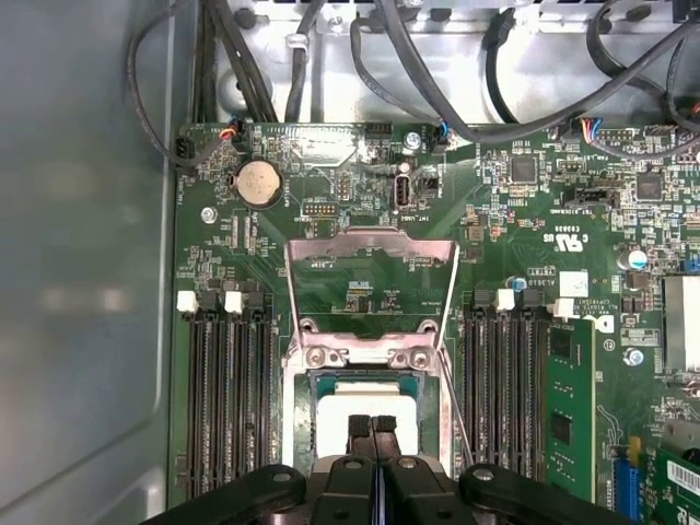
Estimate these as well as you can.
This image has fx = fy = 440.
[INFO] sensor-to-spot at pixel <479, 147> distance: 20.2cm
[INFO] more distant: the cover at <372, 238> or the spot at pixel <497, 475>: the cover at <372, 238>
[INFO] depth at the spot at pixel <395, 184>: 18.8cm
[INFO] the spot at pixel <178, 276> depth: 20.1cm
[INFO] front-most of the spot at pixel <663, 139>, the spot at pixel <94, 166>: the spot at pixel <94, 166>
